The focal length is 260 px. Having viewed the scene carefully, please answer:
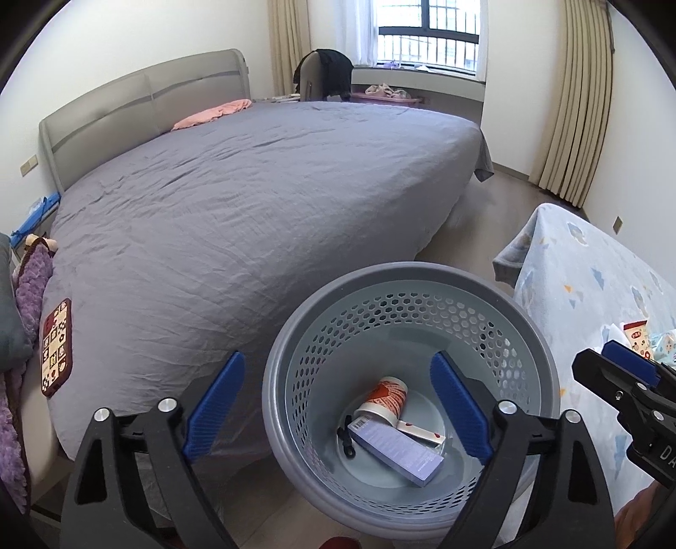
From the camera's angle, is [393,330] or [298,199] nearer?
[393,330]

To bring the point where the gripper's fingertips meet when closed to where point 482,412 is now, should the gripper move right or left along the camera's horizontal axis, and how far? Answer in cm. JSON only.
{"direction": "right", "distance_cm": 4.8}

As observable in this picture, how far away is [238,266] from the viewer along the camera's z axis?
0.918 ft

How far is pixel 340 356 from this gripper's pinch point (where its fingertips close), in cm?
19.6

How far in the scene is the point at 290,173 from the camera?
0.443 m

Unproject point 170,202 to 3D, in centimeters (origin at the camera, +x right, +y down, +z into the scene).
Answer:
(-32.6, -15.5, 40.8)

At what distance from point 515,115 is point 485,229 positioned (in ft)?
4.149

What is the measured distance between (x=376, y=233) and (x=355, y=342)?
19.2cm

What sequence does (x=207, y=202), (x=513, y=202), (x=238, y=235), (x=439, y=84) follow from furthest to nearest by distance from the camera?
(x=439, y=84) > (x=513, y=202) > (x=207, y=202) > (x=238, y=235)

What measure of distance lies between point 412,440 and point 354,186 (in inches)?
16.00

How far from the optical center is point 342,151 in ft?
1.765

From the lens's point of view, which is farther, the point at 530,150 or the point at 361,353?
the point at 530,150

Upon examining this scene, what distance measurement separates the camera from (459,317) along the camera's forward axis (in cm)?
28.9

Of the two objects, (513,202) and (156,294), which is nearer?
(156,294)

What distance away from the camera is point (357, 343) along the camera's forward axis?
329mm

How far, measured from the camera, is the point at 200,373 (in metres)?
0.228

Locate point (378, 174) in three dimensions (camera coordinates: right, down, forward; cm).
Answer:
(7.6, -20.6, 45.9)

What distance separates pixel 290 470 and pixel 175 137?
66.61 inches

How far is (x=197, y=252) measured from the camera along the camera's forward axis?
290 mm

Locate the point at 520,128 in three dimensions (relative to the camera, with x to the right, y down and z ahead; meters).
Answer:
(1.474, -1.257, 1.435)

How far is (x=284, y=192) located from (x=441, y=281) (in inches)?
10.59

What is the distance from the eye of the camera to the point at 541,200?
1.466 m

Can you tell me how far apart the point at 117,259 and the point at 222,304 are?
23.0cm

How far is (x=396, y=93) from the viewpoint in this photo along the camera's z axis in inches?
77.72

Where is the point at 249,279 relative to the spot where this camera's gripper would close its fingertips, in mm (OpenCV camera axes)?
(-99, -38, 145)

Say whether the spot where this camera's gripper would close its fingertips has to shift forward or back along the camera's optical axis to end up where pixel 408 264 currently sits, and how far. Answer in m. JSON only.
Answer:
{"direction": "forward", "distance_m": 0.149}

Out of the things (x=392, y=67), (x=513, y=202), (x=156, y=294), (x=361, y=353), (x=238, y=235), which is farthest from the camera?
(x=392, y=67)
